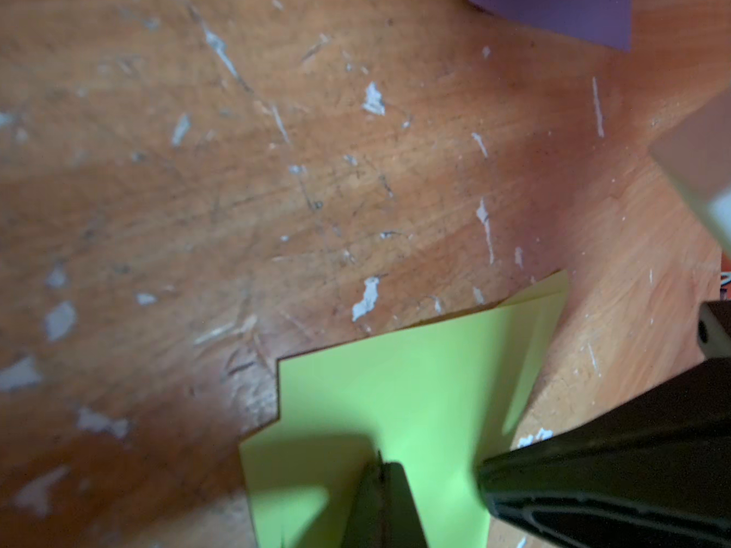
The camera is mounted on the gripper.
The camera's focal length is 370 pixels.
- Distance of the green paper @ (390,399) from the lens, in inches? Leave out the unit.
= 3.9
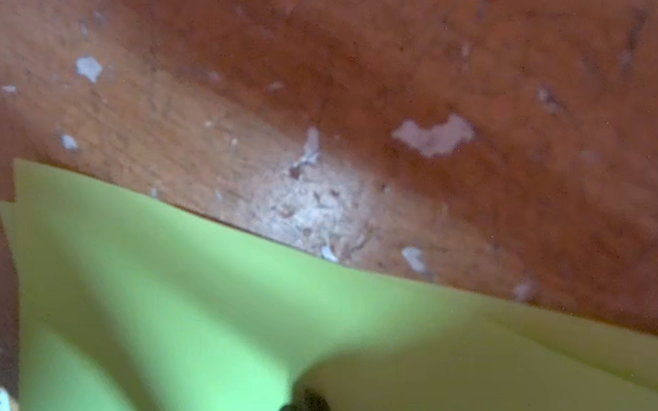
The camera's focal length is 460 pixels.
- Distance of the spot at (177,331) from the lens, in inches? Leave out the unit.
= 4.1
